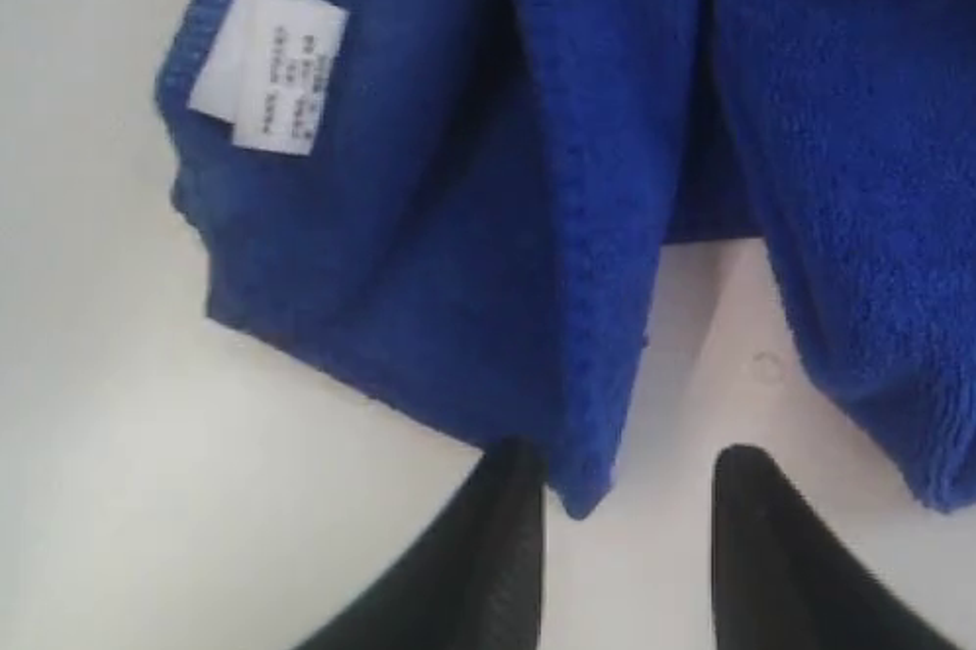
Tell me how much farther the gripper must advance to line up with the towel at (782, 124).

2.1 in

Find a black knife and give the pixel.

Not found

